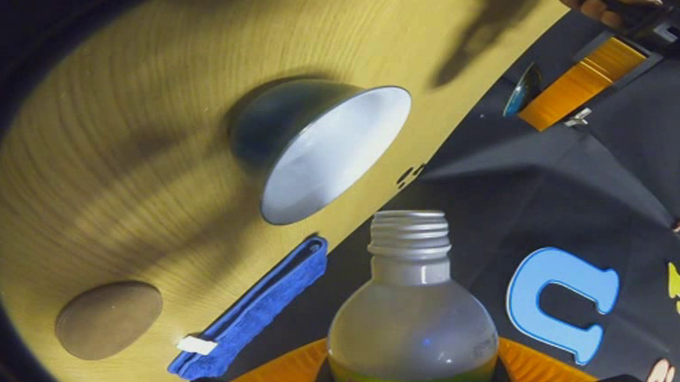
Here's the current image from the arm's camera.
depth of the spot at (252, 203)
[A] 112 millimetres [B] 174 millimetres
B

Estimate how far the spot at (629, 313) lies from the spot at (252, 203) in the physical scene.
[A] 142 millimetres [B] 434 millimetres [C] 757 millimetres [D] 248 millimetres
C

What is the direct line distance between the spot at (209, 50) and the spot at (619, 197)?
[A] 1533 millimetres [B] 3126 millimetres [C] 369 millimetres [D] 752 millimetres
D

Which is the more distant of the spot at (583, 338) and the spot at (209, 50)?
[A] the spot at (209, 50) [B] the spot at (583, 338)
B

